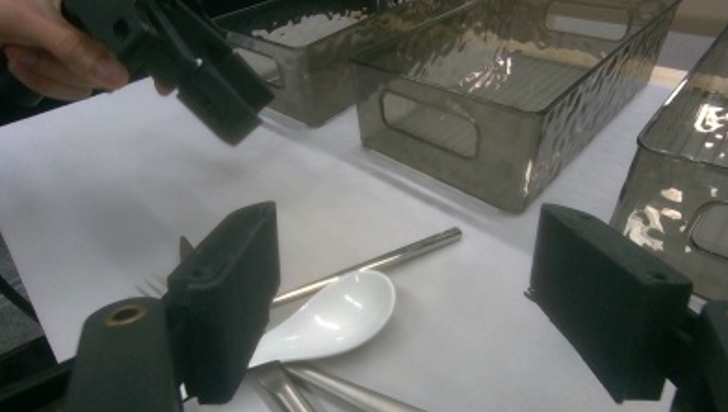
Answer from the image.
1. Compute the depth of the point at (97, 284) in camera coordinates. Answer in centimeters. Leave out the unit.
25.8
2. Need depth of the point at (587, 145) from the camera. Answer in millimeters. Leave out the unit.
317
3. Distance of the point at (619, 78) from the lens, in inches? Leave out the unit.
11.9
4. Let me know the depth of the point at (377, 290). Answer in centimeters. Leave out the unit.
21.6
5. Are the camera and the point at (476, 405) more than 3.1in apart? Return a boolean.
True
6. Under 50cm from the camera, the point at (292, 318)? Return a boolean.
True
